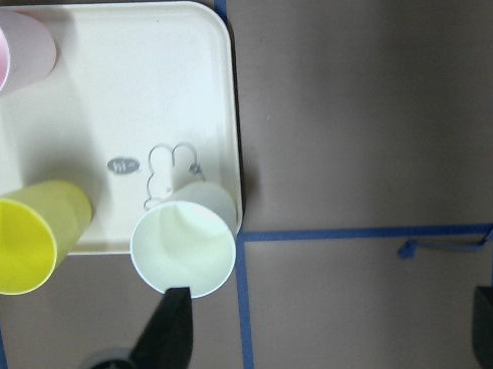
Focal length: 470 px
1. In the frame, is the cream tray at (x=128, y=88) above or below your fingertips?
Above.
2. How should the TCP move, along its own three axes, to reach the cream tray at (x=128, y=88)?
Left by 0.162 metres, then up by 0.066 metres, then forward by 0.246 metres.
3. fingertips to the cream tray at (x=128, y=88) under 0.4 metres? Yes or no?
Yes.
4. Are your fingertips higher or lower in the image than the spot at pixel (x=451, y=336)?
Higher.
